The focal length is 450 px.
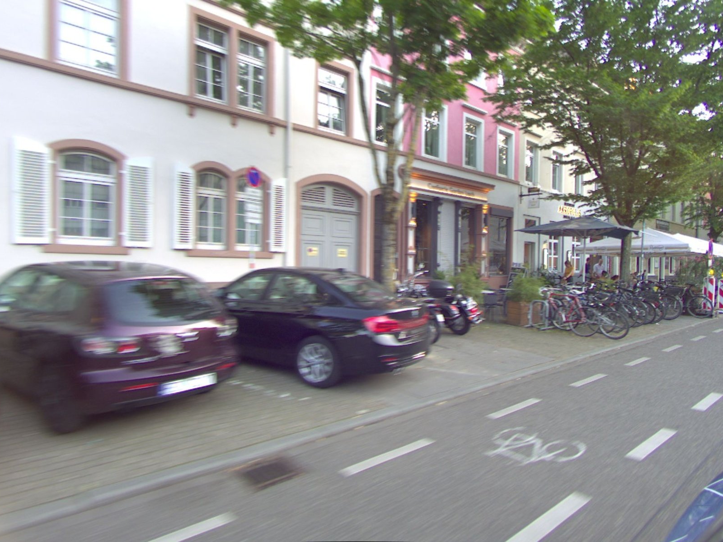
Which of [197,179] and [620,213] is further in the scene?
[620,213]

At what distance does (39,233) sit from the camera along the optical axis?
821 centimetres

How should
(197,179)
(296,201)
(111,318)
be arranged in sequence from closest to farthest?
(111,318), (197,179), (296,201)

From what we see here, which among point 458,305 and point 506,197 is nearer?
point 458,305

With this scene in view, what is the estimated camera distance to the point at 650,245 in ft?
54.2

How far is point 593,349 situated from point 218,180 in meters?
9.16

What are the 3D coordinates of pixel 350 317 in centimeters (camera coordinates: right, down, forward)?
(-13, 54, 550)

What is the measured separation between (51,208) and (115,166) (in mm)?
1445

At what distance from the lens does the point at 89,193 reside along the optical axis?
9401 millimetres

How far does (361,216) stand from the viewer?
1346 cm

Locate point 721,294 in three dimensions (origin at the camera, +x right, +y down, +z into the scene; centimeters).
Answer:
(1324, 83, 1659)

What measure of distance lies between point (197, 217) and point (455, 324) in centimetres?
629

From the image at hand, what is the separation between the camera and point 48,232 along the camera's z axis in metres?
8.27

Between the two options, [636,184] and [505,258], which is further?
[505,258]

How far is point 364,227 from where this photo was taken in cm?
1342

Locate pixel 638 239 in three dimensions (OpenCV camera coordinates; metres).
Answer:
(10.57, -1.16, 17.14)

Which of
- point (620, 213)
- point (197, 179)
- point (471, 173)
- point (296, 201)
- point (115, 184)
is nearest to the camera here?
point (115, 184)

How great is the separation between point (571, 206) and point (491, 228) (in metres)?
5.45

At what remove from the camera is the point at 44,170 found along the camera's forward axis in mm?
8227

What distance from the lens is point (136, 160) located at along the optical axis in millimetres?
9236

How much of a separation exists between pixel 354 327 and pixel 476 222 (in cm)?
1279

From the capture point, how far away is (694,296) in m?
14.4

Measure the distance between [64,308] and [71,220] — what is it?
6021 millimetres
